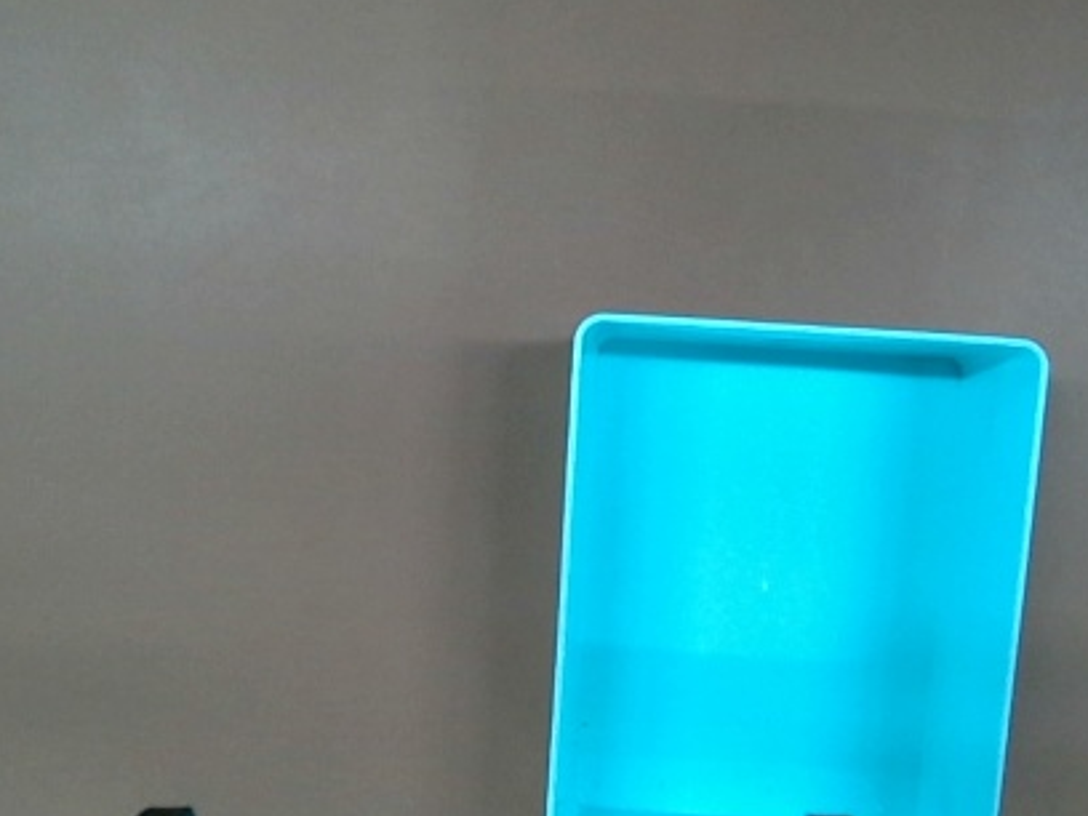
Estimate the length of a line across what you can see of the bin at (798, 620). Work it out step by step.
Physical size ≈ 26.2 cm
Edge pixels: (561, 609), (1019, 638)
Size in pixels = √((1019 − 561)² + (638 − 609)²) = 459 px
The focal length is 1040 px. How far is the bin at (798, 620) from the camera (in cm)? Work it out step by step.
Depth = focal length × physical size ÷ size in pixels = 1040 × 26.2 ÷ 459 = 59.4 cm
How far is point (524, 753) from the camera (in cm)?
65.2
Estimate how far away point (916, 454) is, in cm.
62.5
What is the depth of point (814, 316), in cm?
61.9
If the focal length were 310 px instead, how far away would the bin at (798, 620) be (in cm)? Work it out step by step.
Depth = focal length × physical size ÷ size in pixels = 310 × 26.2 ÷ 459 = 17.7 cm
